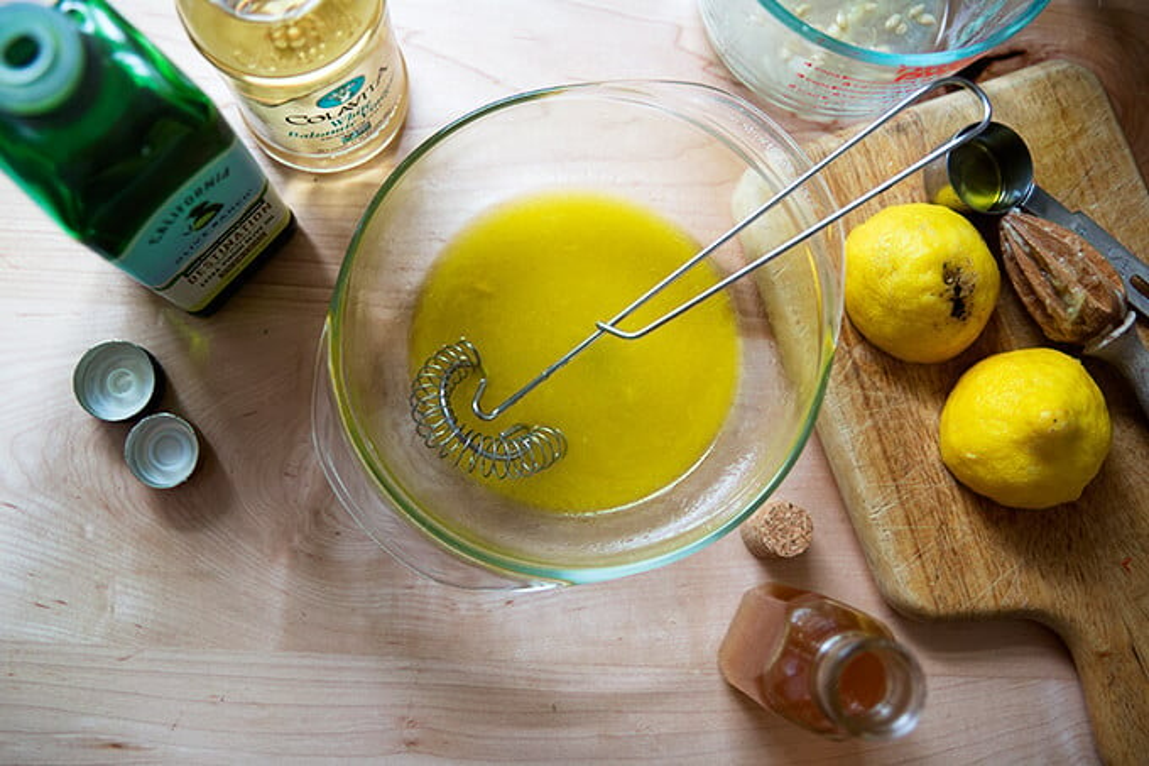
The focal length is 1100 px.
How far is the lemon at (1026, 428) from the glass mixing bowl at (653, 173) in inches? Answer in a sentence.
Between the lemon at (1026, 428) and the glass mixing bowl at (653, 173), the distance is 6.4 in.
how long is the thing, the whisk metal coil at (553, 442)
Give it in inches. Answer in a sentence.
The actual length of the whisk metal coil at (553, 442) is close to 9.4 in.
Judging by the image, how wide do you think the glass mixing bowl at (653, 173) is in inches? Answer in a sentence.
Measured across, the glass mixing bowl at (653, 173) comes to 8.2 in.
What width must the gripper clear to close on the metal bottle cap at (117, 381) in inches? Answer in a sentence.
The real-world width of the metal bottle cap at (117, 381) is close to 1.3 in.
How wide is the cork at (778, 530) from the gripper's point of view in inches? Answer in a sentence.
The width of the cork at (778, 530) is 1.0 in.
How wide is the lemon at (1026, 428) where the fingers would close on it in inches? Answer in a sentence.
The estimated width of the lemon at (1026, 428) is 2.4 in.
